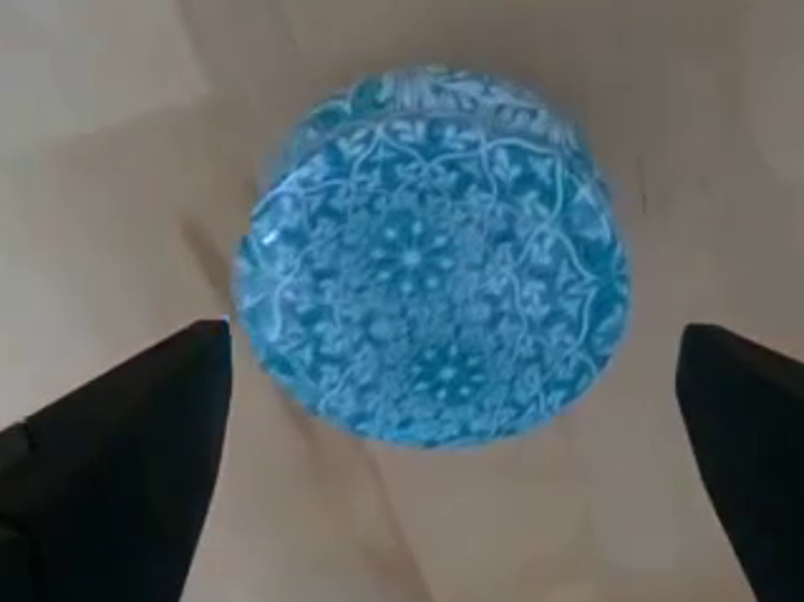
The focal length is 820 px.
The width of the blue tin is 6 cm.
The camera is separated from the blue tin by 11 cm.
